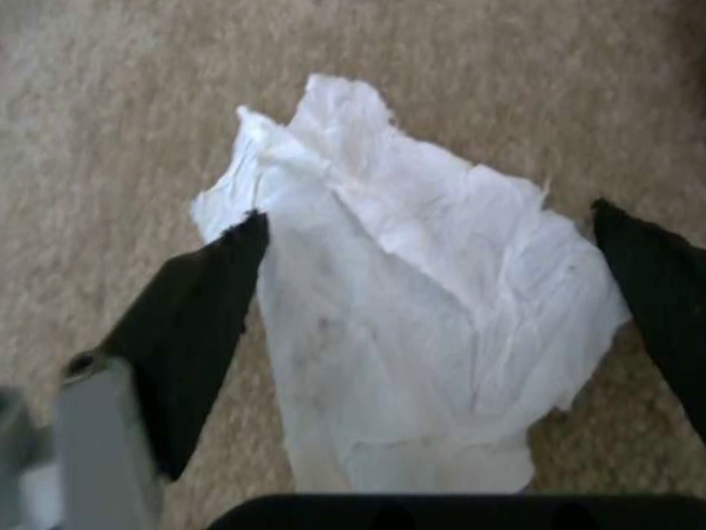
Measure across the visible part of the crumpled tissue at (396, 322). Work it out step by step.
Actual span ≈ 12.9 cm
Opposite edges: (192, 207), (550, 410)
Apparent span = sqrt((550 - 192)^2 + (410 - 207)^2) = 412 px
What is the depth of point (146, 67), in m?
0.170
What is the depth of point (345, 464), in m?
0.113
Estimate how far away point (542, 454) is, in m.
0.111
